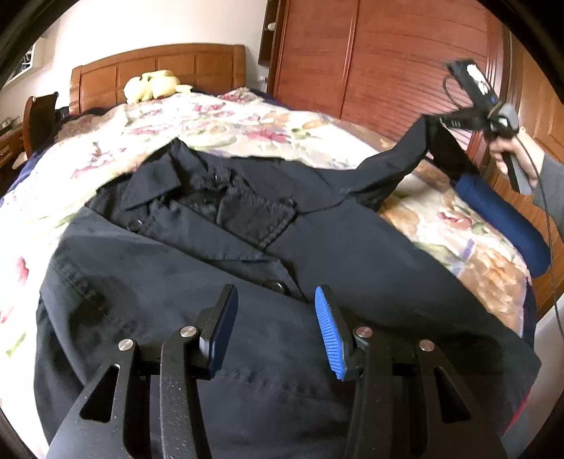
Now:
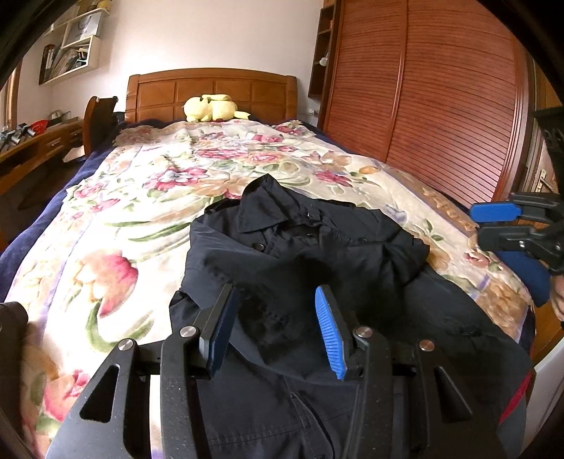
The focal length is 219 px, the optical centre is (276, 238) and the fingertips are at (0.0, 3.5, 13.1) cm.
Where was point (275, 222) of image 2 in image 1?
[163, 190]
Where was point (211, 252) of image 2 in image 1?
[67, 239]
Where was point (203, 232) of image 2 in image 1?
[78, 216]
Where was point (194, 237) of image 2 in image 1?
[69, 224]
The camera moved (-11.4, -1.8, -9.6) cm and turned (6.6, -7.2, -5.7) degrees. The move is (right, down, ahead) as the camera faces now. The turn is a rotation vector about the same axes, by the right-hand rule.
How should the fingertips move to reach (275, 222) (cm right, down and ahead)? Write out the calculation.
Same point in image 1: (163, 190)
Lens distortion: too large to triangulate
Depth ~ 39.1 cm
Right of the camera = (x - centre x) * depth / focal length = (275 - 276) * 39.1 / 219 = -0.2 cm
Down from the camera = (y - centre y) * depth / focal length = (222 - 238) * 39.1 / 219 = -2.9 cm
Offset = (right, down, depth) - fingertips = (-0.2, -2.9, 39.1) - (0.0, 3.5, 13.1) = (-0.2, -6.4, 26.0) cm
Between the fingers? no
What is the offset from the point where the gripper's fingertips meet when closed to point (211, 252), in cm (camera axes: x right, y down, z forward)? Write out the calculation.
Same point in image 1: (67, 239)
Lens distortion: too large to triangulate
Depth ~ 26.7 cm
Right of the camera ~ -8.2 cm
Down from the camera ~ 1.8 cm
Offset = (right, down, depth) - fingertips = (-8.2, 1.8, 26.7) - (0.0, 3.5, 13.1) = (-8.2, -1.7, 13.6) cm
Between the fingers? no
